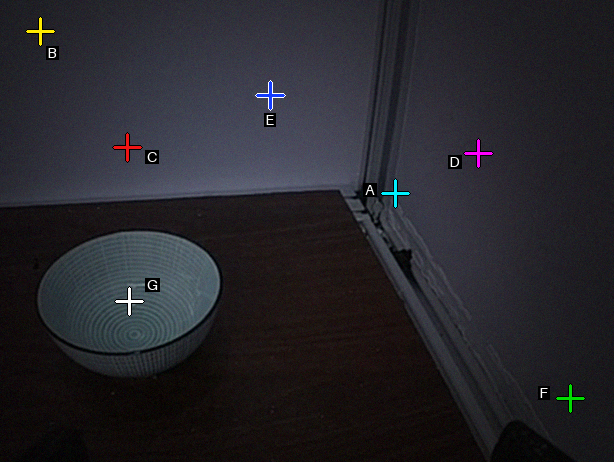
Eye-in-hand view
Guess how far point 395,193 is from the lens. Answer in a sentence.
From the viewpoint of this photo, point 395,193 is 0.524 metres away.

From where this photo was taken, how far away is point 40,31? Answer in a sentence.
The distance between the lens and point 40,31 is 0.376 metres.

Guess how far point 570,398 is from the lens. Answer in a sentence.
In camera coordinates, point 570,398 has a depth of 0.268 metres.

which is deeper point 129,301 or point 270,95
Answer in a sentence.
Between point 270,95 and point 129,301, the one that lies farther from the camera is point 270,95.

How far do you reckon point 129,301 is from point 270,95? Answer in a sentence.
The distance from point 129,301 to point 270,95 is 0.258 metres.

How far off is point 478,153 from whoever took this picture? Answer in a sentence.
Point 478,153 sits 0.364 metres from the camera.

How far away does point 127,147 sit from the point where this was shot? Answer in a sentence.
Looking through the camera, point 127,147 is about 0.461 metres away.

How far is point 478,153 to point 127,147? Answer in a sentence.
Taking depth into account, point 478,153 and point 127,147 are 0.332 metres apart.

